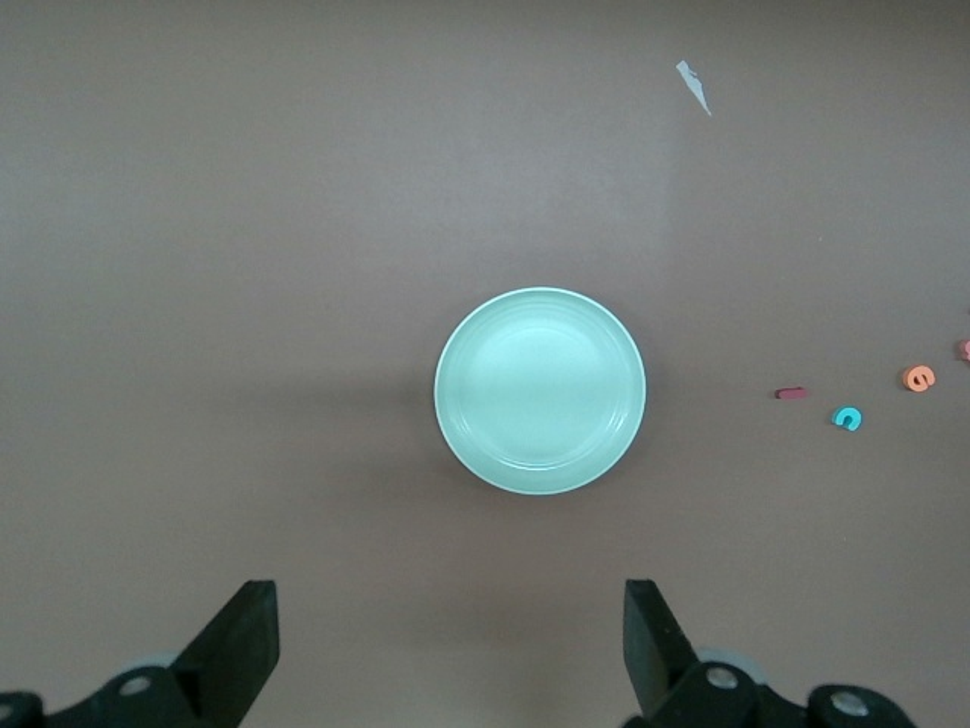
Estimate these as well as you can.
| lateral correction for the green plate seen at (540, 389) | right |
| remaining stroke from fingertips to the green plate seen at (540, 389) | 41 cm |
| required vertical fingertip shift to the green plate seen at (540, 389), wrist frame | up 1 cm |
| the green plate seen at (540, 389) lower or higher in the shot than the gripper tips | higher |
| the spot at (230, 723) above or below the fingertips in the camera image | below |
